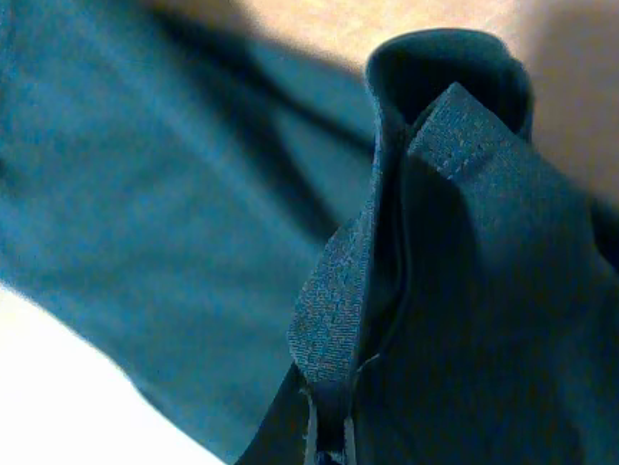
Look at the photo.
Distance from camera to the spot at pixel (311, 386): does it exceed 5 cm? True or false?
True.
what's the gap in depth from the spot at pixel (207, 382) to the spot at pixel (98, 431)
A rough figure will do.
4 cm.
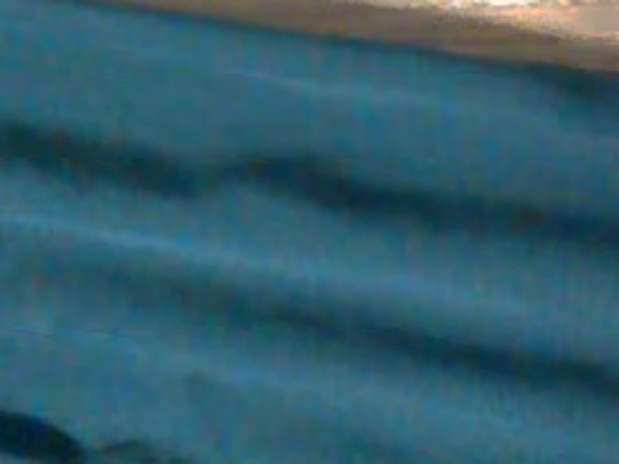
Distance from camera to the spot at pixel (169, 423): does it exceed 10 cm? True or false?
True.
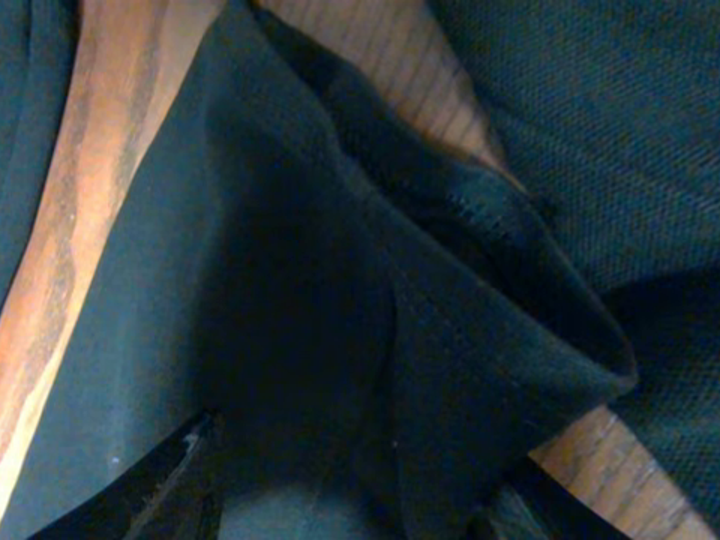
Distance from camera to the spot at pixel (119, 491): does it exceed 10 cm? True or false?
False.
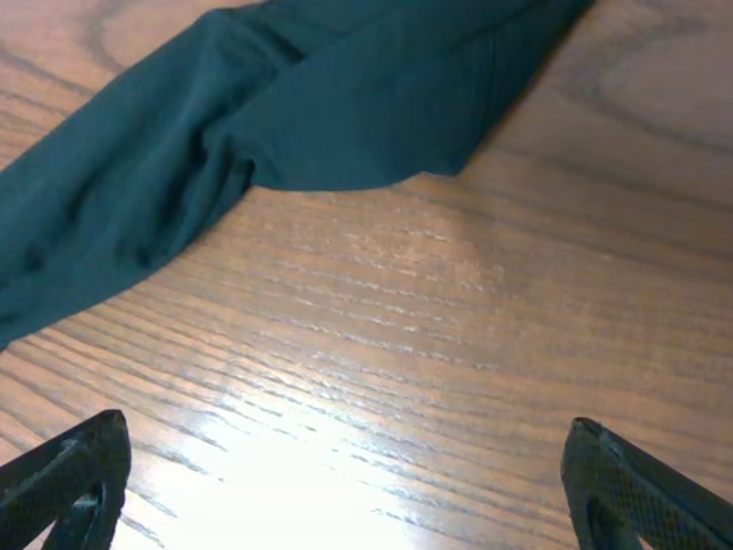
Distance from camera to the spot at pixel (373, 394): does it exceed 33 cm? True or false?
False.
